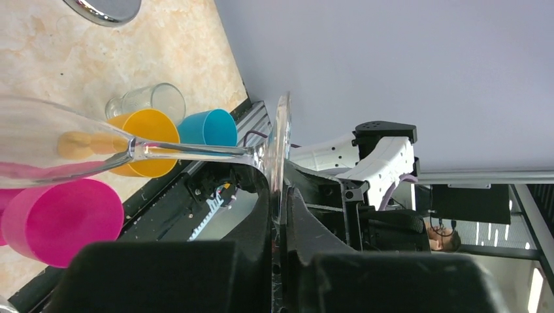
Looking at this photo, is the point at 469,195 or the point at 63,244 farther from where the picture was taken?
Comparing how far the point at 469,195 and the point at 63,244 are from the camera, the farther is the point at 469,195.
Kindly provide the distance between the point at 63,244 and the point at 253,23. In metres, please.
In the real scene, the point at 63,244 and the point at 253,23 are separated by 0.682 metres, point to point.
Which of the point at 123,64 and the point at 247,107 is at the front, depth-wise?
Out of the point at 123,64 and the point at 247,107, closest to the camera is the point at 123,64.
